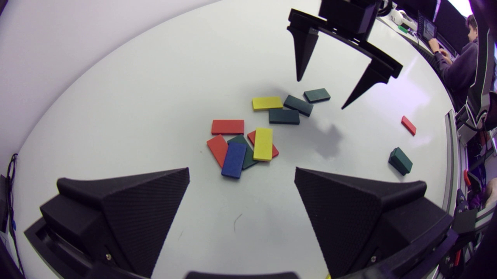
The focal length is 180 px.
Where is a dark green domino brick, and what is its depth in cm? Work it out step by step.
Position in the image: (294, 103)
Edges: (285, 99), (311, 111)
Span in pixels = √((311 − 285)² + (111 − 99)²) = 29 px
Real span ≈ 4.1 cm
Distance from the camera = focal length × real span / span in pixels = 180 × 4.1 / 29 = 25.4 cm
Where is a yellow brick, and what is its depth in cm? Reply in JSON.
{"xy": [263, 144], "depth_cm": 20.6}
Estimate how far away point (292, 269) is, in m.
0.134
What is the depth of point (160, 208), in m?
0.073
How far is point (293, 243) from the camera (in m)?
0.152
